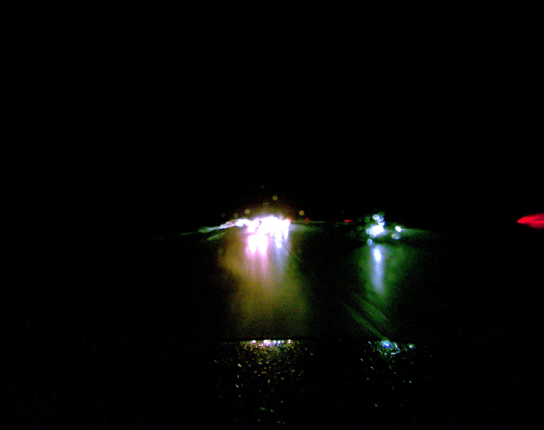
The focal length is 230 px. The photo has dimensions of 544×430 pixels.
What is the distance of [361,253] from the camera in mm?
10594

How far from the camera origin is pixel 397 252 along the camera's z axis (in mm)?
10609

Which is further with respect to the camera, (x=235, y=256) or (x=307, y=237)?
(x=307, y=237)

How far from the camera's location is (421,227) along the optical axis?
69.2 feet

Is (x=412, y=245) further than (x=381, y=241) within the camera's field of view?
No

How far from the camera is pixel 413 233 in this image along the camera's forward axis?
19990mm

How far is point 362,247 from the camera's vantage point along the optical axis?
12.6m

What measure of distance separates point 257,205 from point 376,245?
6446 cm

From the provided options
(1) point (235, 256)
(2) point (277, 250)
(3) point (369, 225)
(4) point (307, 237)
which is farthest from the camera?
(4) point (307, 237)

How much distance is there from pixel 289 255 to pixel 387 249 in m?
4.96

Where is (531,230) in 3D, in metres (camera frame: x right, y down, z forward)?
(13.51, 0.82, 12.80)

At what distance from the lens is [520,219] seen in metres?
29.0

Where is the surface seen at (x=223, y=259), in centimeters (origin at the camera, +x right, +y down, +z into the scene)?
(-213, 191, 996)

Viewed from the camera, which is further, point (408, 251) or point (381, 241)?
point (381, 241)

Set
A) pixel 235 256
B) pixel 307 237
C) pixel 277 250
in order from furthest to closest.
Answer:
pixel 307 237, pixel 277 250, pixel 235 256

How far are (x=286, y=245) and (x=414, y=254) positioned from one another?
22.7ft

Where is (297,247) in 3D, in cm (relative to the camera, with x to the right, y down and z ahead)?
(143, 184, 1333)

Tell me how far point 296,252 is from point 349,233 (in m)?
7.90

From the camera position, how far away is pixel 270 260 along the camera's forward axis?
9550mm

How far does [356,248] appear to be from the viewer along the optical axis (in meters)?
12.0

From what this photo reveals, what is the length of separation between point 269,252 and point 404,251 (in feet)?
20.1

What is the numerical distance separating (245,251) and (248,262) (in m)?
3.36

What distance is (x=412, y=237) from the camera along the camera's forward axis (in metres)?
16.6
